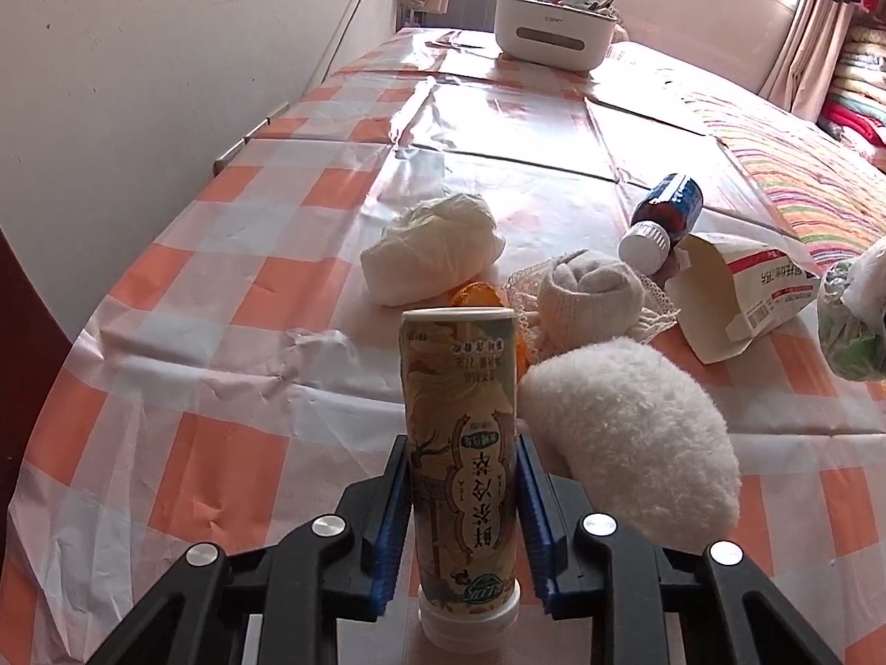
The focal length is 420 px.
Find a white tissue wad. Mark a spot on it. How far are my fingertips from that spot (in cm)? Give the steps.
Where the fingertips would meet: pixel (462, 449), depth ≈ 13.1 cm
White tissue wad: pixel (442, 242), depth ≈ 21.4 cm
Ahead = object depth - fingertip depth = 21.4 - 13.1 = 8.3 cm
Right of the fingertips ≈ -1.1 cm
Down from the fingertips ≈ -8.4 cm
Straight-line distance = √(ahead² + right² + down²) = √(8.3² + (-1.1)² + (-8.4)²) = 11.9 cm
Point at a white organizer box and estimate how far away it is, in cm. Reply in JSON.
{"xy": [557, 36], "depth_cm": 54.4}
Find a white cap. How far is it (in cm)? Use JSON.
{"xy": [465, 634], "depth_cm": 10.6}
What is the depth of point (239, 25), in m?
0.439
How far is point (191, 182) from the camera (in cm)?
46.6
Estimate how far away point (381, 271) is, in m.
0.208
